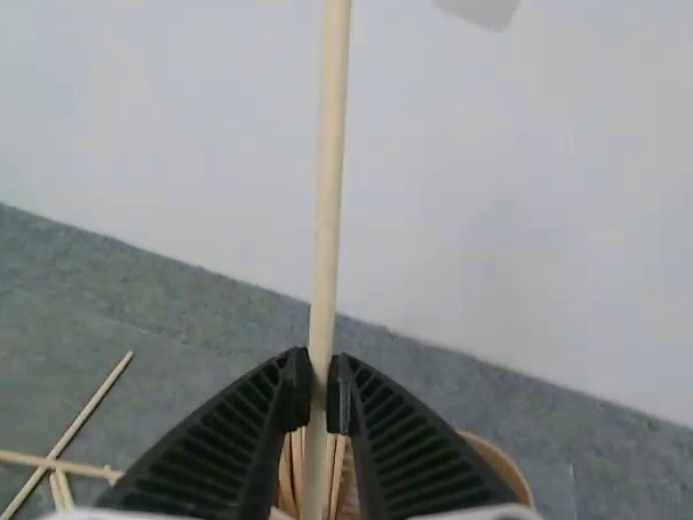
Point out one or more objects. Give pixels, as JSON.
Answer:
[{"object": "basket", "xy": [499, 463]}]

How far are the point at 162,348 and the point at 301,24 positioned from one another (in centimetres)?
31.5

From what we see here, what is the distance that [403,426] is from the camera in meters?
0.095

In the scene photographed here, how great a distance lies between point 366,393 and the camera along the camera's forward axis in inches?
4.31

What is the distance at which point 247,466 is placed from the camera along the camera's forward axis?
0.087 m

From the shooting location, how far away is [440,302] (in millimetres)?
554

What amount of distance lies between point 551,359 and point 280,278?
12.43 inches

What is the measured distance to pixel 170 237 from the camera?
585 millimetres

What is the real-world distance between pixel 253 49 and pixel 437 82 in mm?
157

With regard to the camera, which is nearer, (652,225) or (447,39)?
(447,39)

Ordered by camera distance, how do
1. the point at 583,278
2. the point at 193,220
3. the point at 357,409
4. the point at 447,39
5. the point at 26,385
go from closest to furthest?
the point at 357,409 < the point at 447,39 < the point at 26,385 < the point at 583,278 < the point at 193,220

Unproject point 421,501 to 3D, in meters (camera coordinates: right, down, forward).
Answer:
(0.012, 0.038, 0.080)

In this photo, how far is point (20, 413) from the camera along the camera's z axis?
41.9cm

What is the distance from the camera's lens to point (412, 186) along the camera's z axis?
0.480 m

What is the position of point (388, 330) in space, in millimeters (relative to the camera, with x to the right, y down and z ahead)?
(47, 80, 582)

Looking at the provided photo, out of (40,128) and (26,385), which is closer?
(26,385)

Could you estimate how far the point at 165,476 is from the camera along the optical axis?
0.273 ft

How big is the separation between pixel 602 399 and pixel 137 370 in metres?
0.493
